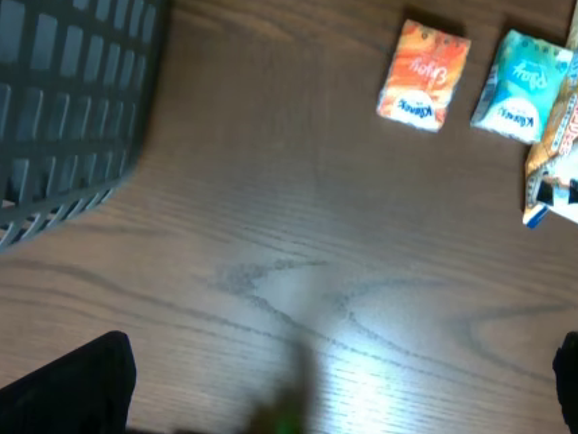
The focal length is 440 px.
### Length of the teal packet at pixel (532,62) (longest side)?
[A] 11.0 centimetres
[B] 7.3 centimetres
B

### Looking at this photo, what's the depth of the teal packet at pixel (532,62)?
[A] 32.5 centimetres
[B] 105.7 centimetres
[C] 58.6 centimetres
A

### Quick check: the teal packet at pixel (532,62) wider than 3 centimetres?
[A] No
[B] Yes
B

